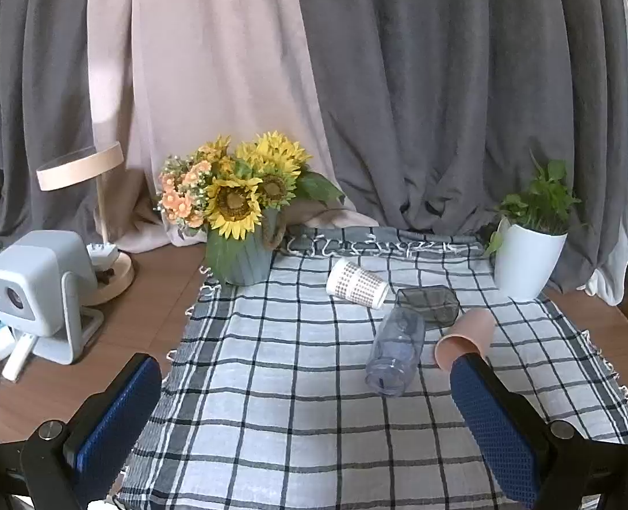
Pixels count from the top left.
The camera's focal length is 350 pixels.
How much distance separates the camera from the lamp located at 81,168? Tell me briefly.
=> I'd estimate 0.486 metres.
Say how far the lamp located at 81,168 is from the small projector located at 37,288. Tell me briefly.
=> They're about 0.219 metres apart.
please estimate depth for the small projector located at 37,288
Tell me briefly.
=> It's about 0.382 metres away.
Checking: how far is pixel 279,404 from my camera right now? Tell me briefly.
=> Pixel 279,404 sits about 0.429 metres away.
